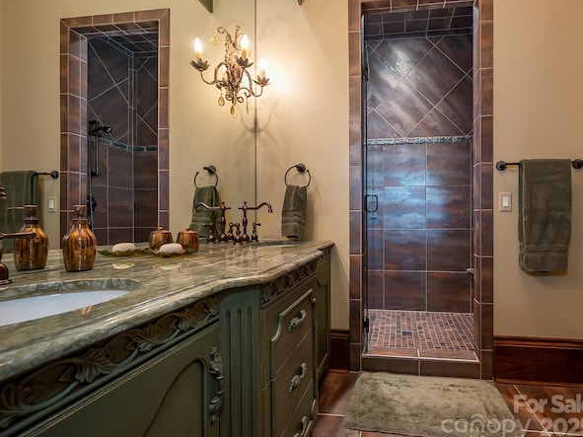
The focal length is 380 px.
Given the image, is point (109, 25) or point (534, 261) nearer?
point (109, 25)

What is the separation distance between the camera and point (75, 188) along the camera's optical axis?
114 cm

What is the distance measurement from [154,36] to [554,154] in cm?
238

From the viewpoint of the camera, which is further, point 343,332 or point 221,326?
point 343,332

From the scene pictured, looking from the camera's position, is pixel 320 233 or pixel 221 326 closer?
pixel 221 326

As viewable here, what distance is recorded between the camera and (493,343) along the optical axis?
2463 mm

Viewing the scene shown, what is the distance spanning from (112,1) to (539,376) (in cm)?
300

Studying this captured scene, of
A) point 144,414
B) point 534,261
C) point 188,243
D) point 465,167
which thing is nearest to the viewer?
point 144,414

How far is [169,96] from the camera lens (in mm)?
1511

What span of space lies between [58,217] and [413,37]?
12.9 ft

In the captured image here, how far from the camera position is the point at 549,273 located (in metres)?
2.41

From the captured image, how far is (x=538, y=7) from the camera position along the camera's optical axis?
2399 mm

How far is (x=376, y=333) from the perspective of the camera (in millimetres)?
3247

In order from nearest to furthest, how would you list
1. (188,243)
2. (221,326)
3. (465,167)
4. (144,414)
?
(144,414) → (221,326) → (188,243) → (465,167)

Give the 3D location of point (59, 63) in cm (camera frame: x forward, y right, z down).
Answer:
(113, -67, -45)

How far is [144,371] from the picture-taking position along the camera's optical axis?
0.70 metres

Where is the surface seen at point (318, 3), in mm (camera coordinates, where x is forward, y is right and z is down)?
(2690, 188, -1512)

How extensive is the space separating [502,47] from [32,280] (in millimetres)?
2783

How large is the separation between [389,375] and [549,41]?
2.38 metres

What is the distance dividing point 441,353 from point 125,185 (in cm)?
236

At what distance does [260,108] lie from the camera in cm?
280

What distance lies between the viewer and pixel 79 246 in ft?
3.68

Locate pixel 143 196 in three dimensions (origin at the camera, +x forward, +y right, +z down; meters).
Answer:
(1.32, -0.50, -0.07)
